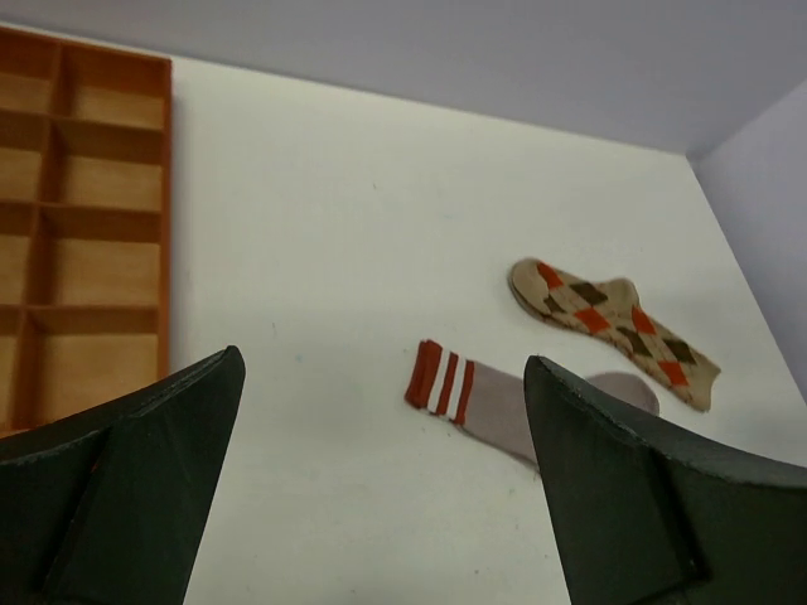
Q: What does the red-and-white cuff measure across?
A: 2.5 in.
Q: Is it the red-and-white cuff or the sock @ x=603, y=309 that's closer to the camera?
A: The red-and-white cuff.
